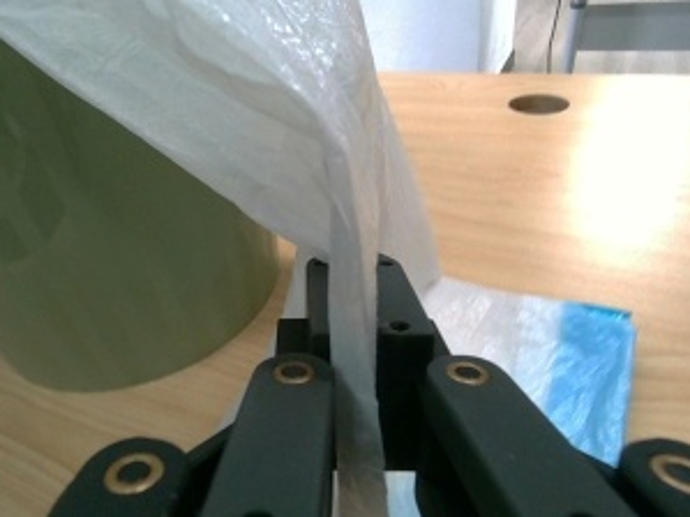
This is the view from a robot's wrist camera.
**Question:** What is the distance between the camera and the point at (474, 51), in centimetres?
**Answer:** I'd estimate 175.9 cm.

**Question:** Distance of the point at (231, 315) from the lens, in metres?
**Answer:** It's roughly 0.242 m from the lens.

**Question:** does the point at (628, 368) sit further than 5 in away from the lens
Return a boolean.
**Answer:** True

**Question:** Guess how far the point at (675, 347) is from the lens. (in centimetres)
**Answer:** 22.4 cm, roughly.

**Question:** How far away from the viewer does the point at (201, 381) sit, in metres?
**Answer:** It's roughly 0.227 m from the lens.

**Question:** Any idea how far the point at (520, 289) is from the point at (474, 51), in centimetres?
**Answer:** 169.9 cm

